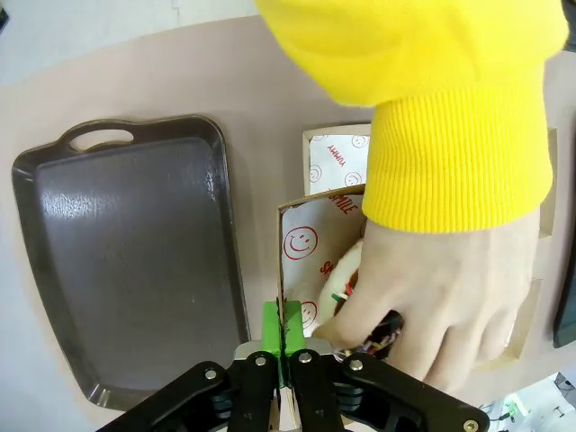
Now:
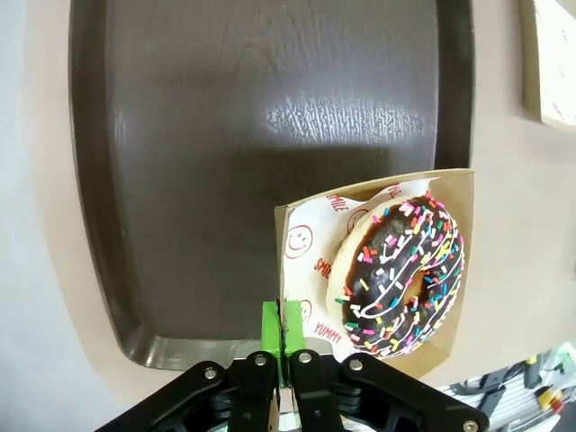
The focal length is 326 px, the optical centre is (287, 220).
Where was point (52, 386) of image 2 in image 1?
[54, 415]
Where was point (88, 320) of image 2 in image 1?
[68, 378]
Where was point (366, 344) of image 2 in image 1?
hidden
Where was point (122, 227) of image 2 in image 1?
[74, 333]
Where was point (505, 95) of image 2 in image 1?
hidden
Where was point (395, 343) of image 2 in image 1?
hidden
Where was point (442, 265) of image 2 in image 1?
hidden
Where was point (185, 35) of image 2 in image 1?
[78, 239]
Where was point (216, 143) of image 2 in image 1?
[106, 297]
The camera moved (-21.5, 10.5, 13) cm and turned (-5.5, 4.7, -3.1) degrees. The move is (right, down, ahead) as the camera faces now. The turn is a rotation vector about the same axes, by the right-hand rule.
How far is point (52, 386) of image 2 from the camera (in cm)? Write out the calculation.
In image 1: (54, 415)
Lens distortion: too large to triangulate
Depth by eye ≈ 30.5 cm
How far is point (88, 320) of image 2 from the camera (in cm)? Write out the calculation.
In image 1: (68, 378)
Lens distortion: too large to triangulate
Depth by eye ≈ 27.0 cm
